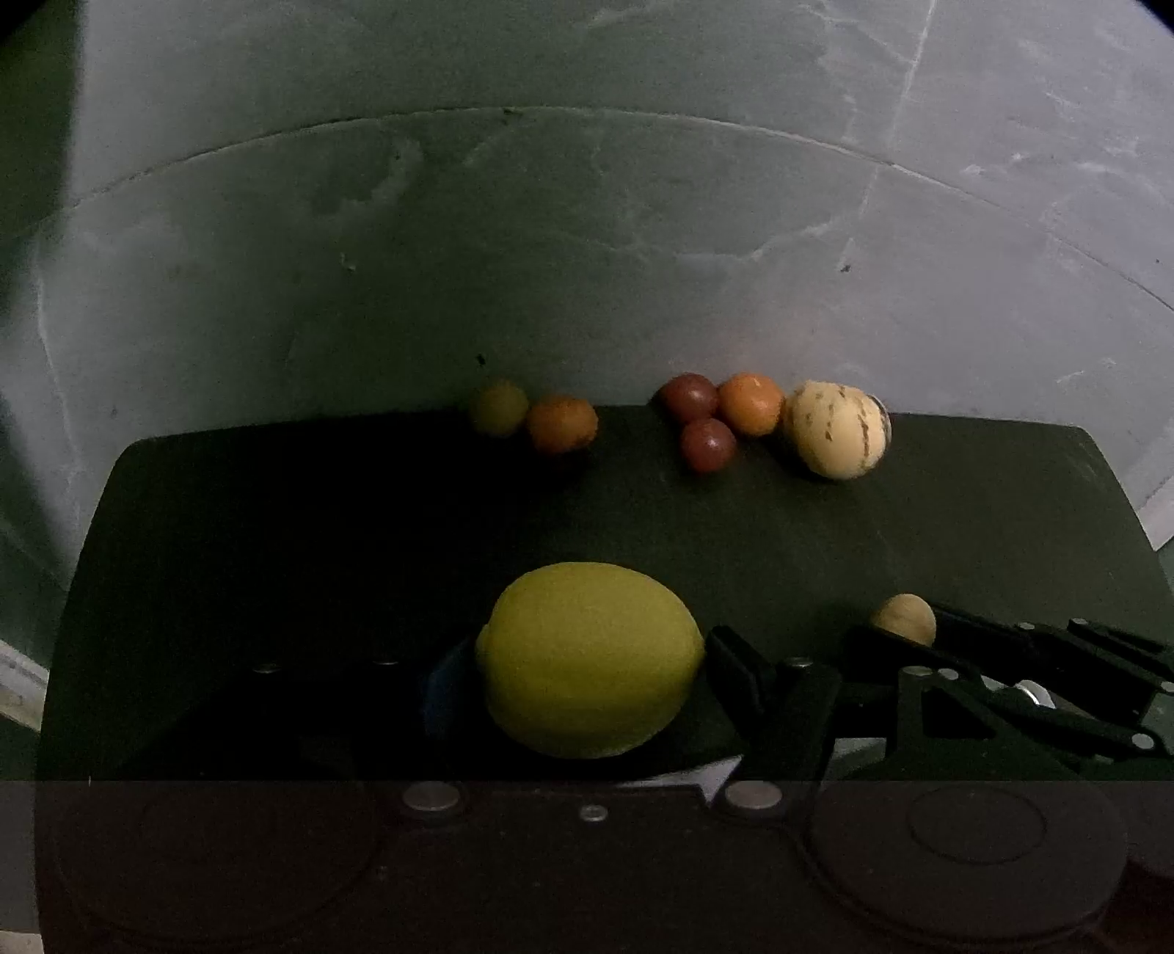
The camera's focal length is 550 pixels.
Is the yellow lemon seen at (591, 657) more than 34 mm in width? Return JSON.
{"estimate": true}
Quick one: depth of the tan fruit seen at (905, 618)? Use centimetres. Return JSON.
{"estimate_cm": 16}
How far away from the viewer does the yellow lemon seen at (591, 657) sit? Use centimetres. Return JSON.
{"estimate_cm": 13}
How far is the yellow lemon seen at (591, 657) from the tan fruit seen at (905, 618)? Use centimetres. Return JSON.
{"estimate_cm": 11}
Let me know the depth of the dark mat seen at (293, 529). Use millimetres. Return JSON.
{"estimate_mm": 203}
